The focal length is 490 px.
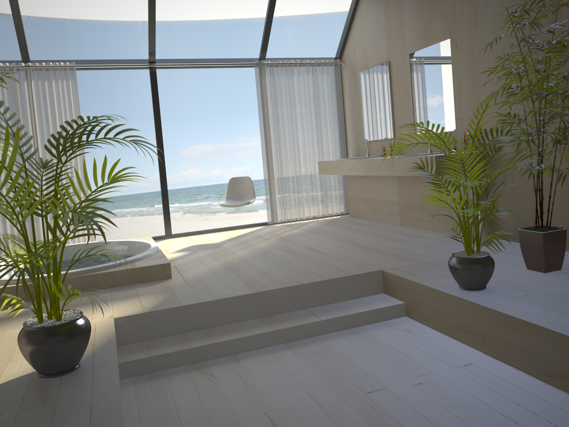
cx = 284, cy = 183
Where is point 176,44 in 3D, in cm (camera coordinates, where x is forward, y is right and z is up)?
(1593, -350, 451)

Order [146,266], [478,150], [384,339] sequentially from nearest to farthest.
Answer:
1. [478,150]
2. [384,339]
3. [146,266]

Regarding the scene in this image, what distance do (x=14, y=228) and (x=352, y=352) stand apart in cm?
415

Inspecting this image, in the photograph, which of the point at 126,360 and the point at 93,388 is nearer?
the point at 93,388

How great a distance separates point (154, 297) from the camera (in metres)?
3.30

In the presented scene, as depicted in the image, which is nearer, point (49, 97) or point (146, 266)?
point (146, 266)

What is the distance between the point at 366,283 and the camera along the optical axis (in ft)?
11.5

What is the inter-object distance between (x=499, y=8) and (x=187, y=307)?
3.37 metres

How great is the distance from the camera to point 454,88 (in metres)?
4.63

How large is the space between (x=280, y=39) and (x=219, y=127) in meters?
3.59

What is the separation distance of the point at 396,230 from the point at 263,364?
2.82m

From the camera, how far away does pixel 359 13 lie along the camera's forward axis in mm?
6092

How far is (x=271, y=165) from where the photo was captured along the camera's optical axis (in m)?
6.27

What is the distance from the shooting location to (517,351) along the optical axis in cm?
241

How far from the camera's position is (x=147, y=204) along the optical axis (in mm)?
15822

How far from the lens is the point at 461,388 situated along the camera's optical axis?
227 centimetres

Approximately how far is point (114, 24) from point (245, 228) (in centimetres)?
1166

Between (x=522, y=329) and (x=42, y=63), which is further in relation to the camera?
(x=42, y=63)

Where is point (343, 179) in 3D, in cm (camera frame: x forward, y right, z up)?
(661, 79, 6)

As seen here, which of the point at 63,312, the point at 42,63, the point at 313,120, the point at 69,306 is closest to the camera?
the point at 63,312

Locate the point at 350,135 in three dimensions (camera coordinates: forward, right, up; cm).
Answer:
(661, 89, 65)

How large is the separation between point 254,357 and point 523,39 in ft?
8.15

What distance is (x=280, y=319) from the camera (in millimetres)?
3159
